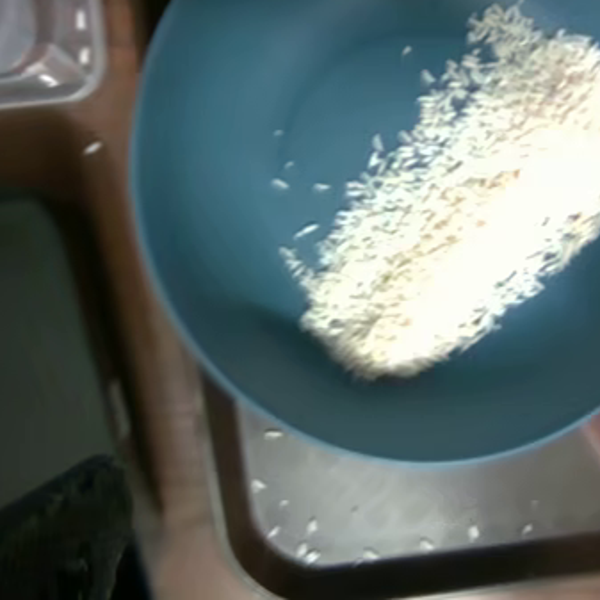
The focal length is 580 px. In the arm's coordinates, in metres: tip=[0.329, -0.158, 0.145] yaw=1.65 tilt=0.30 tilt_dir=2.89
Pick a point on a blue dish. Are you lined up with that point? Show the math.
Blue dish: at (285, 31)
Where the gripper would land: (328, 302)
Offset right in the picture ≈ -0.016 m
Offset up in the picture ≈ 0.102 m
Picture right, in the arm's axes = (cos(yaw), sin(yaw)) = (cos(1.65), sin(1.65)) = (-0.079, 0.997)
Picture up, in the arm's axes = (-sin(yaw), cos(yaw)) = (-0.997, -0.079)
Move = offset right × picture right + offset up × picture up = -0.016 × (-0.079, 0.997) + 0.102 × (-0.997, -0.079) = (-0.100, -0.024) m
Target = tip + move = (0.329, -0.158) + (-0.100, -0.024) = (0.229, -0.182) m
Length of the move = √((-0.100)² + (-0.024)²) = 0.103 m
Lined up (within 0.02 m)? 0.103 ≥ 0.02, so no
